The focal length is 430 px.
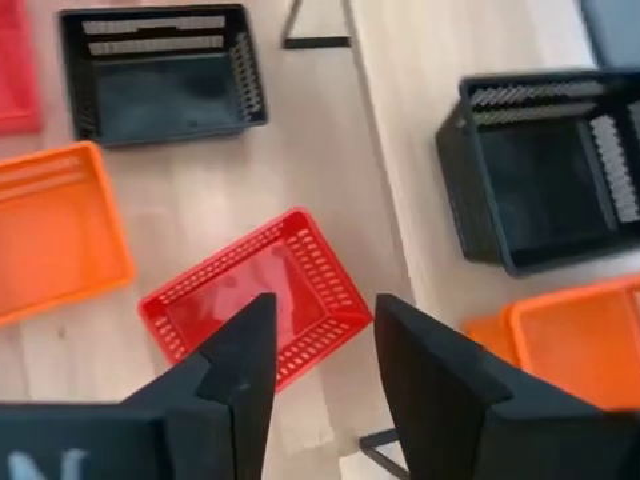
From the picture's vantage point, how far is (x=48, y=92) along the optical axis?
358mm

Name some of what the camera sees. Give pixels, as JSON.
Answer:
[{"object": "tilted red mesh basket", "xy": [227, 296]}]

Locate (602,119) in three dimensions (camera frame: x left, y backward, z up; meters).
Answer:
(-0.205, -0.333, 0.088)

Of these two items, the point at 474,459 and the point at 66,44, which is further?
the point at 66,44

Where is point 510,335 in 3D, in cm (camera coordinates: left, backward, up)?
(-9.2, -21.9, -4.7)

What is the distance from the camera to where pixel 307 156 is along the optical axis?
1.397 feet

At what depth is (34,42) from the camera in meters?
0.360

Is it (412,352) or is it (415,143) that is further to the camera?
(415,143)

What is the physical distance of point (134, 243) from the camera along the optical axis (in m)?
0.360

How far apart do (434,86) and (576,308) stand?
17.2 centimetres

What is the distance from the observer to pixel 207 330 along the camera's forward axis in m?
0.368

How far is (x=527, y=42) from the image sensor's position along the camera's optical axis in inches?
13.11

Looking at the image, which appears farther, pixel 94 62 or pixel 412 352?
pixel 94 62

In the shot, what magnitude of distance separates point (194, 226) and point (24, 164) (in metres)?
0.139

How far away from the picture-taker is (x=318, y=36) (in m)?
0.451

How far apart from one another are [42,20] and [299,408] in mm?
418

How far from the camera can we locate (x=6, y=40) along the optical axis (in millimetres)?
355
